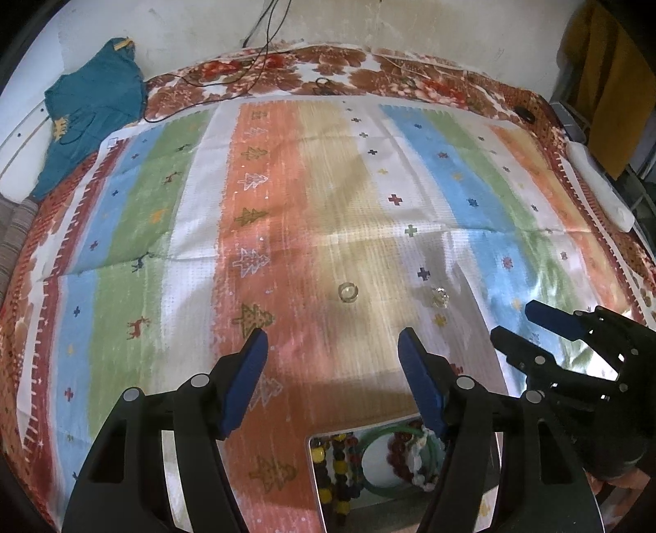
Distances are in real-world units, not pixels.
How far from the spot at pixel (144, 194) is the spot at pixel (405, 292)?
0.405 meters
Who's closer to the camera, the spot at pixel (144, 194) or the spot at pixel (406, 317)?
The spot at pixel (406, 317)
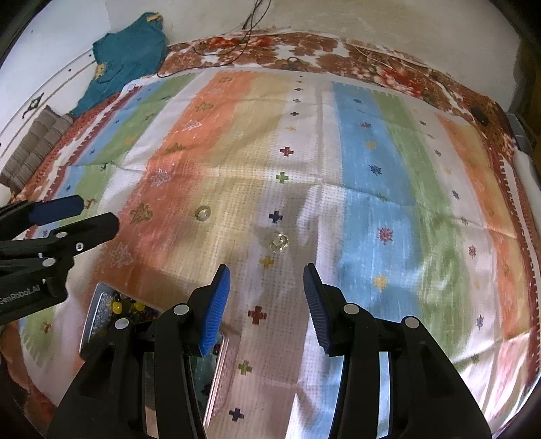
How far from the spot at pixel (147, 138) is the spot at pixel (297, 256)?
0.358 meters
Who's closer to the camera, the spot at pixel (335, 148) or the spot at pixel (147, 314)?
The spot at pixel (147, 314)
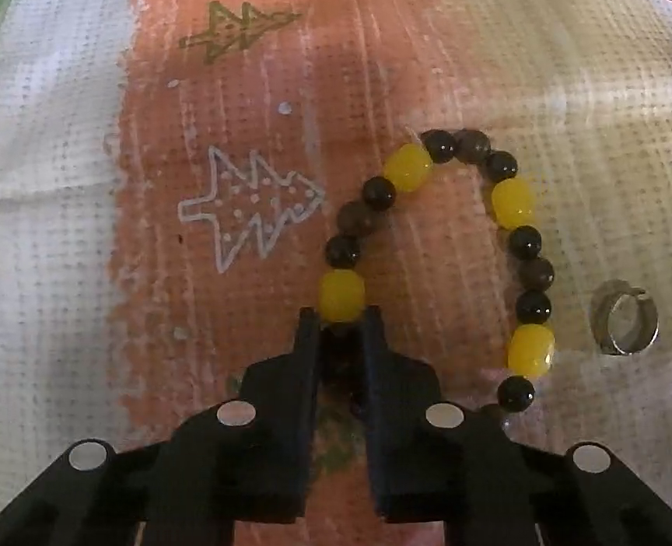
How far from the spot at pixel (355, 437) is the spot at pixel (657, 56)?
0.166 meters
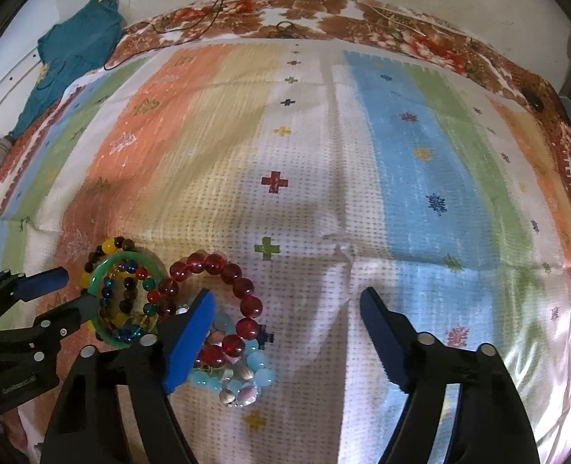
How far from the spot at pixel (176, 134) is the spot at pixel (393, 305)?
0.249 meters
